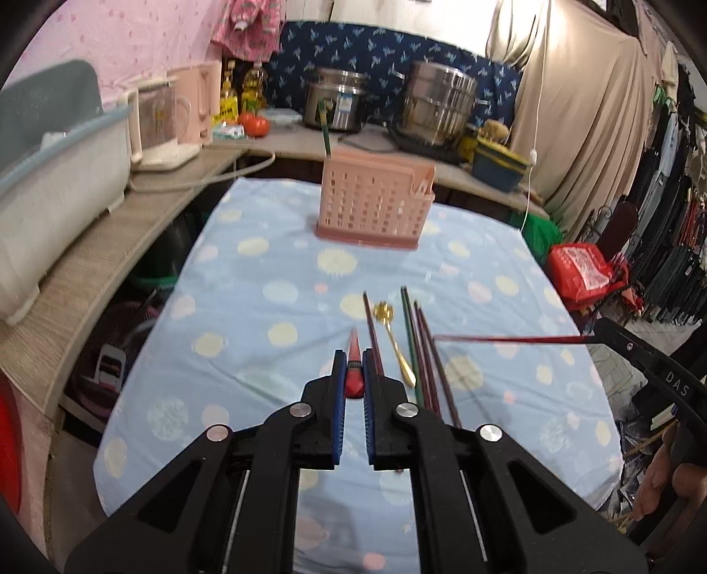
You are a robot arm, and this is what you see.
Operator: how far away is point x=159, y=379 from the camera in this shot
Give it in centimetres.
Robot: 23.2
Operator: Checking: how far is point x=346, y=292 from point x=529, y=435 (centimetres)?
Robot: 31.4
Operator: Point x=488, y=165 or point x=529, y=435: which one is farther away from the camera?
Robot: point x=488, y=165
